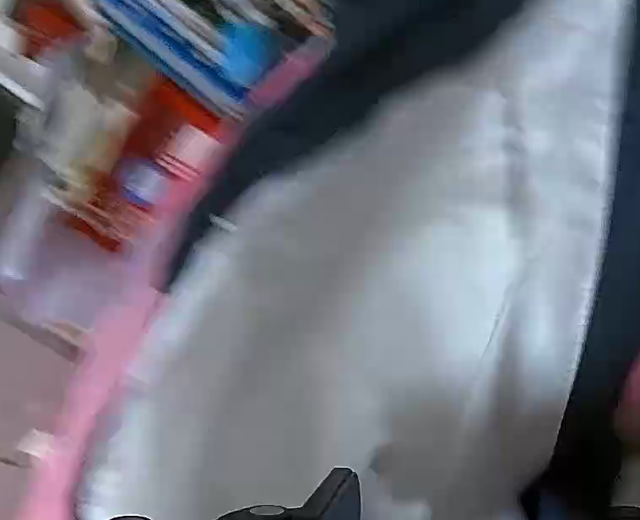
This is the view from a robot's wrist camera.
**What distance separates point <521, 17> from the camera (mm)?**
275 millimetres.

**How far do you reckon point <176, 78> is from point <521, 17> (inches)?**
24.2 inches.

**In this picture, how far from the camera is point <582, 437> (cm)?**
13.2 centimetres.

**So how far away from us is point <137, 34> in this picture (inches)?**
30.5 inches.

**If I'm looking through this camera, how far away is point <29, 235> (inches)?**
37.2 inches.

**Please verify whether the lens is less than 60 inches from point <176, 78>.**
Yes.

